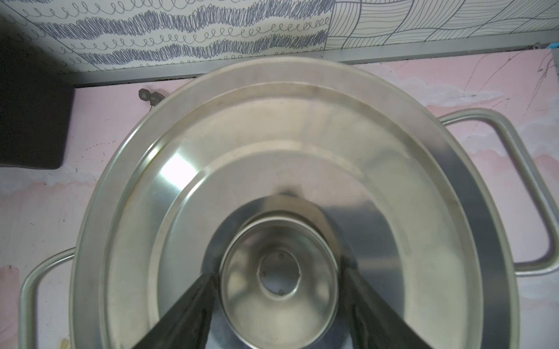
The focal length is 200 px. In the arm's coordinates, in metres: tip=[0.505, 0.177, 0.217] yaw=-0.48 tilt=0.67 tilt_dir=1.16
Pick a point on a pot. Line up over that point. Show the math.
Pot: pixel (198, 178)
Spot straight below the gripper: (278, 281)
Gap right in the image ≈ -0.048 m
Gap up in the image ≈ 0.049 m
Image right, in the arm's axes = (cos(yaw), sin(yaw)) = (cos(-0.48), sin(-0.48)) = (0.887, -0.462)
Image up, in the arm's axes = (-sin(yaw), cos(yaw)) = (0.462, 0.887)
Move = gap right × image right + gap up × image up = -0.048 × (0.887, -0.462) + 0.049 × (0.462, 0.887) = (-0.020, 0.066) m
Goal = tip + move = (0.505, 0.177) + (-0.020, 0.066) = (0.485, 0.243) m
Length of the move = √((-0.020)² + 0.066²) = 0.069 m
Already lined up (within 0.02 m)? 0.069 ≥ 0.02, so no
